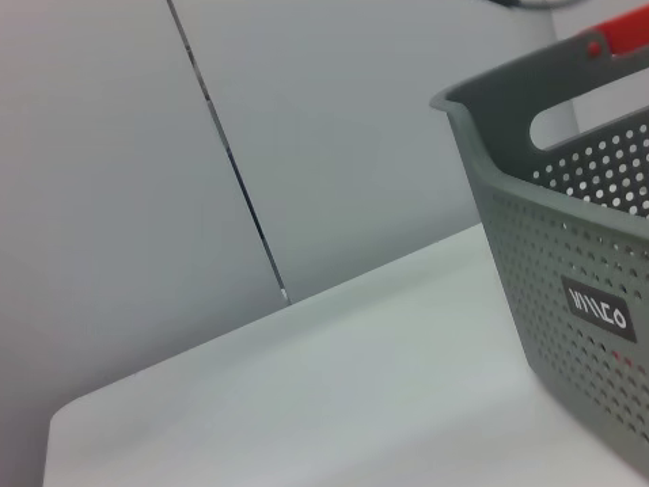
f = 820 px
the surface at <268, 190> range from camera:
848 millimetres
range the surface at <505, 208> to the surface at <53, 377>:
552 millimetres
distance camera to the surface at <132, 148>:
795 millimetres
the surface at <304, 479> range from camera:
529 millimetres
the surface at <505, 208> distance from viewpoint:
449 millimetres
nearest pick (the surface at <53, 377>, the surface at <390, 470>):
The surface at <390, 470>
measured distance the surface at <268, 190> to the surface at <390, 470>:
405 millimetres
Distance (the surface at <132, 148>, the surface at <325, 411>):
343 millimetres
